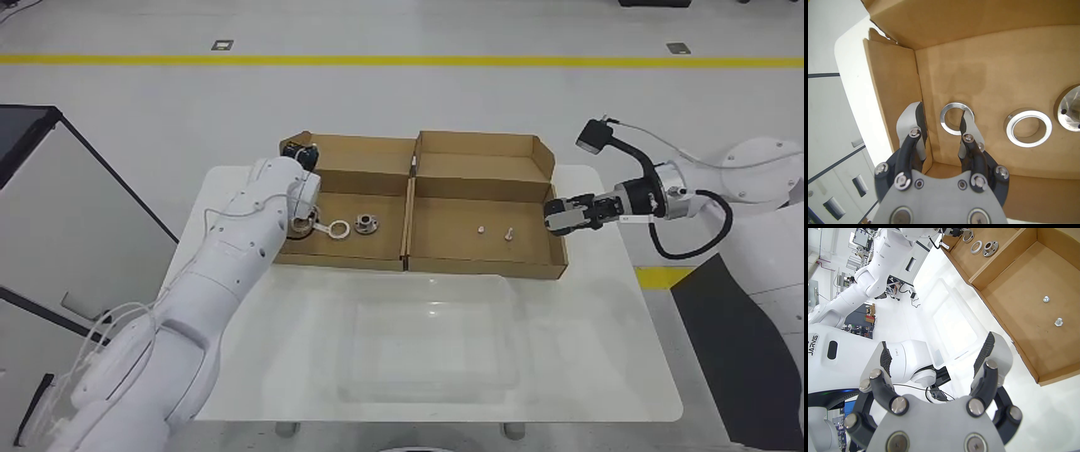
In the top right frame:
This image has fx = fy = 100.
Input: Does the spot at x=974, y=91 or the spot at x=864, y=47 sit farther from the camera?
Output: the spot at x=974, y=91
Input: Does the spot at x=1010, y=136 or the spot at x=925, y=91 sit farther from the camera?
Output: the spot at x=925, y=91
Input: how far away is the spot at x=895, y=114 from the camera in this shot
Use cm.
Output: about 12.9cm
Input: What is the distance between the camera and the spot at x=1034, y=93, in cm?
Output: about 11.4cm
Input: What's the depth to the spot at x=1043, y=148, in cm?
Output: about 12.6cm
